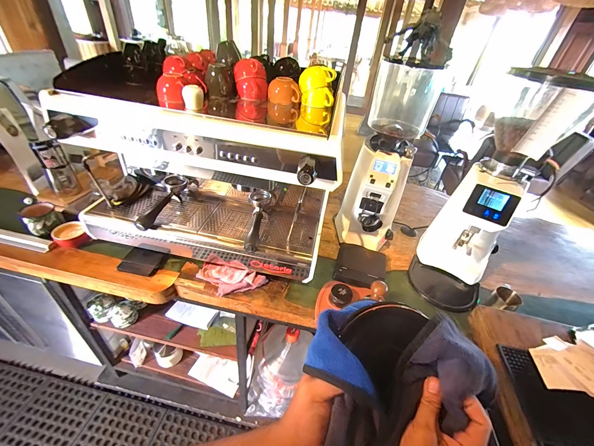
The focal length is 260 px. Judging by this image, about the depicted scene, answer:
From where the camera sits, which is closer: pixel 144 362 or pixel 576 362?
pixel 576 362

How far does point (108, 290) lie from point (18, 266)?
293 millimetres

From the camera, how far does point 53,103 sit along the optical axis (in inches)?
24.43

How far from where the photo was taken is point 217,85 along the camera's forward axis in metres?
0.74

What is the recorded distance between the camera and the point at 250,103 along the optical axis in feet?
2.54

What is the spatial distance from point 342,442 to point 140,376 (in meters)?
1.39

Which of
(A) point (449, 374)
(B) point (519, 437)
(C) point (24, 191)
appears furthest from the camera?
(C) point (24, 191)

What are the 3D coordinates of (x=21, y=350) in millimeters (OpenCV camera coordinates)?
(-1456, 675, 1388)

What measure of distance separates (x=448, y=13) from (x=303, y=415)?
6.940ft

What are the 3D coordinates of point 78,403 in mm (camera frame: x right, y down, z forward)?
(-1068, 883, 1285)

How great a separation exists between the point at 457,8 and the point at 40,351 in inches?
117.41

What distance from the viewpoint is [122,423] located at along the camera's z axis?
1.24 metres

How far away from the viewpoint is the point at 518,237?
116.8 cm

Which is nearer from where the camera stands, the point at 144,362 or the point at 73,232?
the point at 73,232

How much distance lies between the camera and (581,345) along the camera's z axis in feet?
1.77

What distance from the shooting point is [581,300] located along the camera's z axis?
2.876 feet

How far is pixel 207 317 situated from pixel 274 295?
443 millimetres

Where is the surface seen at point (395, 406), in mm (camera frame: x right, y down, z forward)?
(111, 207, 297)

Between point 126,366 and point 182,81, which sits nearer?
point 182,81

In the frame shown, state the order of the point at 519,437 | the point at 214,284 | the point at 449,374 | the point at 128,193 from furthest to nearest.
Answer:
the point at 128,193
the point at 214,284
the point at 519,437
the point at 449,374

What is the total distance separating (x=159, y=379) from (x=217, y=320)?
55.9cm

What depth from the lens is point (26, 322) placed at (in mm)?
1269

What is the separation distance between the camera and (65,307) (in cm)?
105.3
